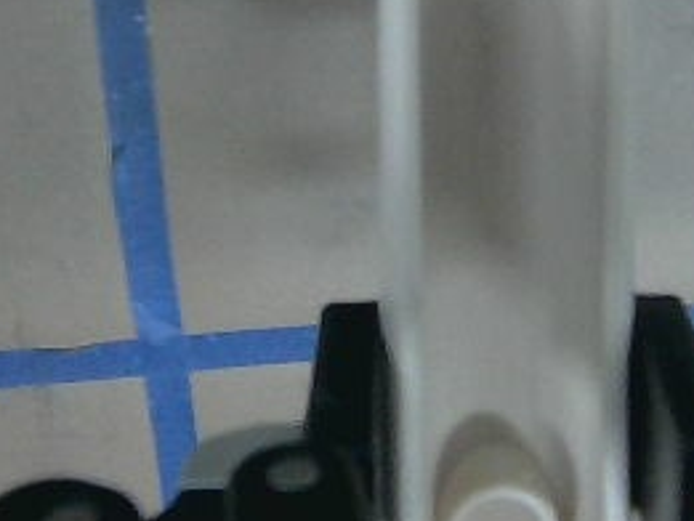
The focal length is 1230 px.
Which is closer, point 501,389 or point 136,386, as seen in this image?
point 501,389

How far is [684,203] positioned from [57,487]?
0.182 meters

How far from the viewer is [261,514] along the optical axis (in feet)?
0.340

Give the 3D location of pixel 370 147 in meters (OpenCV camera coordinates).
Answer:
(0.005, -0.023, 0.252)

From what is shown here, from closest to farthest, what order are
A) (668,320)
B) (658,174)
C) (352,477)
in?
1. (352,477)
2. (668,320)
3. (658,174)

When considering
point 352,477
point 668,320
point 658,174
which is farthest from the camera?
point 658,174

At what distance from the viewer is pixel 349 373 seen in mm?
137

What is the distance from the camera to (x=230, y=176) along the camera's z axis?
252mm

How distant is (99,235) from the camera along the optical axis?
256 millimetres

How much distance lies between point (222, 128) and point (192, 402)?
0.064 metres

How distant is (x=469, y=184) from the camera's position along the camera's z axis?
0.156 m

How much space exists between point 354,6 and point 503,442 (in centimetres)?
10.6

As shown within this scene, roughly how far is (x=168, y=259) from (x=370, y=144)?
4.8 cm

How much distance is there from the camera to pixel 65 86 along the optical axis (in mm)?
241

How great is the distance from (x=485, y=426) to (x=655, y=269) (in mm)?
117

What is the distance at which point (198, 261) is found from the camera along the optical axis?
26.0cm

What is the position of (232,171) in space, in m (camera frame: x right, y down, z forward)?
(-0.023, -0.018, 0.251)

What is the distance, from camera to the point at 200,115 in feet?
0.805

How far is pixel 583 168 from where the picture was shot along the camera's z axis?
0.491ft

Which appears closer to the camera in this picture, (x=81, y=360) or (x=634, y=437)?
(x=634, y=437)

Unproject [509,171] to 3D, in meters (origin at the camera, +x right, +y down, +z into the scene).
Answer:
(0.021, -0.011, 0.156)

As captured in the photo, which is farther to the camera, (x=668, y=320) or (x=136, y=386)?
(x=136, y=386)
